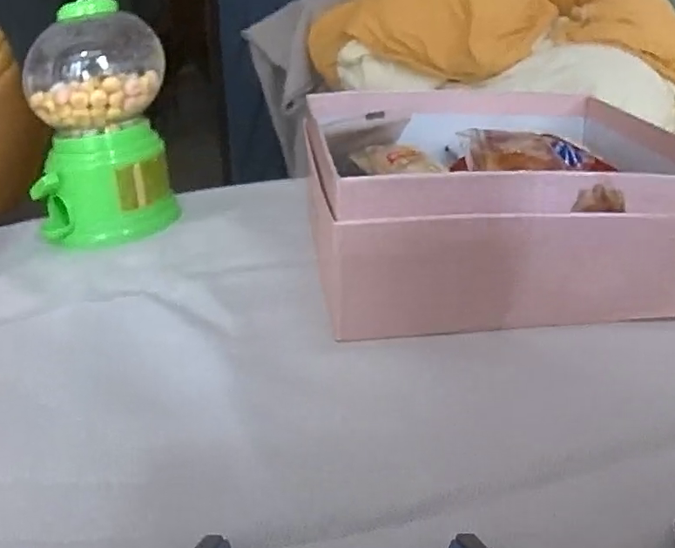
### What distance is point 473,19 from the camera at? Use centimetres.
approx. 93.7 centimetres

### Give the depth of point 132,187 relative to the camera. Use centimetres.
approx. 37.4 centimetres

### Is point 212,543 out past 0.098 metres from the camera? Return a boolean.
true

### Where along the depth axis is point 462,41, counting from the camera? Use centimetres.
approx. 95.0 centimetres

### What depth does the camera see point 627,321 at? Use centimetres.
approx. 26.7 centimetres

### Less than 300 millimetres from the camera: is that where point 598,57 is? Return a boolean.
false

